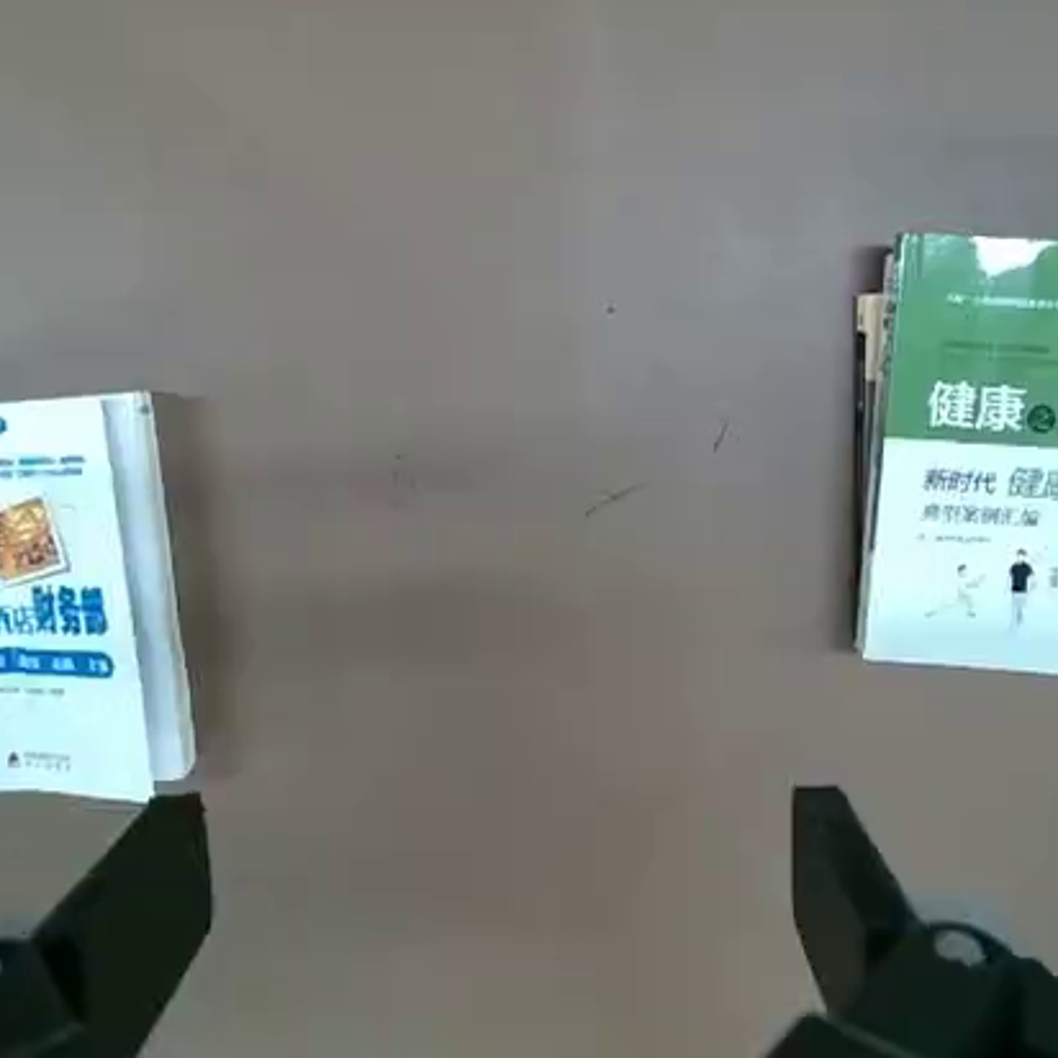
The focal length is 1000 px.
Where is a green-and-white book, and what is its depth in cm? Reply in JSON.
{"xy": [1046, 455], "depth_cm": 54.4}
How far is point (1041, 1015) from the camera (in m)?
0.092
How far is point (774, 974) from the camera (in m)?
0.626
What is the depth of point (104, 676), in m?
0.585
